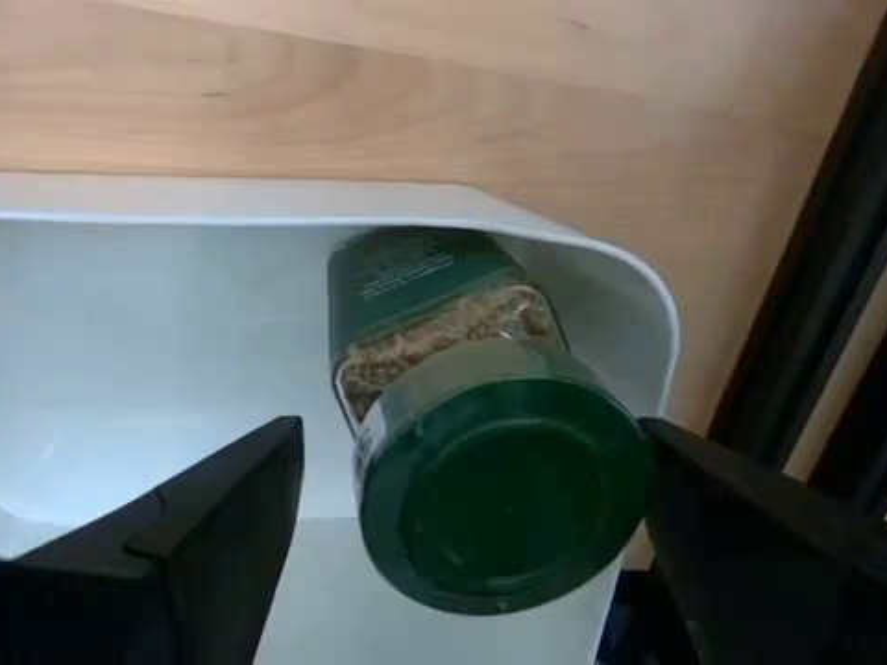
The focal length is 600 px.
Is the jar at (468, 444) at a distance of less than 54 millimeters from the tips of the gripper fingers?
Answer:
yes
